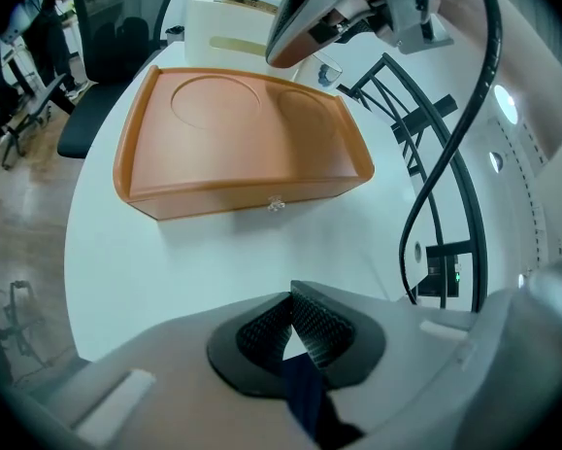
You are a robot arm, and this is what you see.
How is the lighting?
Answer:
The scene is brightly lit by indoor lights.
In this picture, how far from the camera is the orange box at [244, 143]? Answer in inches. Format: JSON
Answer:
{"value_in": 4.3}
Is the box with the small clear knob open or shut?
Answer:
Shut
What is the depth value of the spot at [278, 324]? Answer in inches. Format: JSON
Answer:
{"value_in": 3.4}
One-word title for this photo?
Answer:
Robotics
